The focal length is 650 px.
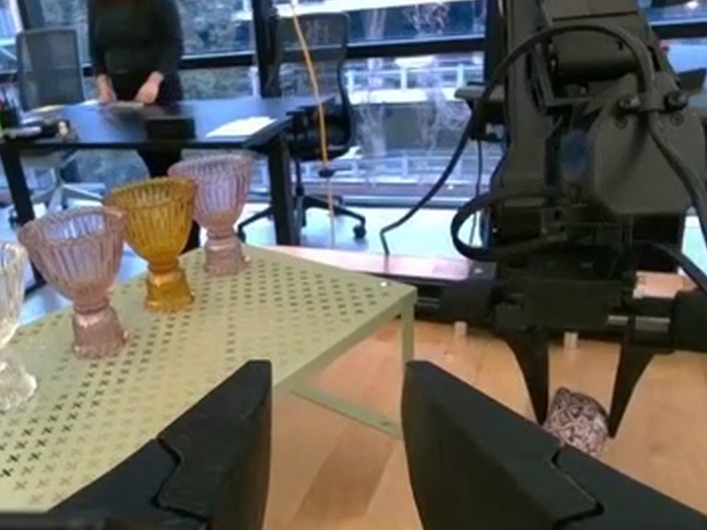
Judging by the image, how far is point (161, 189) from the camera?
0.466 metres

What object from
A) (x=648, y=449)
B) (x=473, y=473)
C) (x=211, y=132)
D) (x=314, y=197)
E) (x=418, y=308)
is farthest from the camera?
(x=314, y=197)

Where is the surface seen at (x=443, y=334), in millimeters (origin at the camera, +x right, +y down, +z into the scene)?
(94, 74, 699)

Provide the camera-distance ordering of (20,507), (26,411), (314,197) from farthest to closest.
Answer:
(314,197) → (26,411) → (20,507)

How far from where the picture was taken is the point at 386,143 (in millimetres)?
3545

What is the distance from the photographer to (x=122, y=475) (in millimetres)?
63

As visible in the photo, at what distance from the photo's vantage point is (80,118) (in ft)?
8.241

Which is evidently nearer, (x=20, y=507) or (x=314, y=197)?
(x=20, y=507)

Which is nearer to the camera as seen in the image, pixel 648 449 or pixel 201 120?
pixel 648 449

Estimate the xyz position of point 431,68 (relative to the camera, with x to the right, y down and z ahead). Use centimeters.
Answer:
(38.9, -100.3, 336.8)

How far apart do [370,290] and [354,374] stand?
0.167m

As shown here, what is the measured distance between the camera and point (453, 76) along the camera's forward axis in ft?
11.032

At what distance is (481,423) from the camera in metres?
0.082

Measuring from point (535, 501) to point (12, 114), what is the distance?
2.829 meters

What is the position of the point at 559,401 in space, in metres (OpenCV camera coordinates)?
(0.150, 0.102, 0.494)

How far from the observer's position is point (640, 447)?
0.527 metres

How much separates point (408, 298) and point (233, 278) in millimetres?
145

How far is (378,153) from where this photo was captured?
11.716 feet

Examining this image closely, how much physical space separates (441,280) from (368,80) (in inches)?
112.10

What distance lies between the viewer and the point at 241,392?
88 millimetres

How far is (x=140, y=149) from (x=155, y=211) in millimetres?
1935

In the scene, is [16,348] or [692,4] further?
[692,4]

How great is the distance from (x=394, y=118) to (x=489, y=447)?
11.525 feet
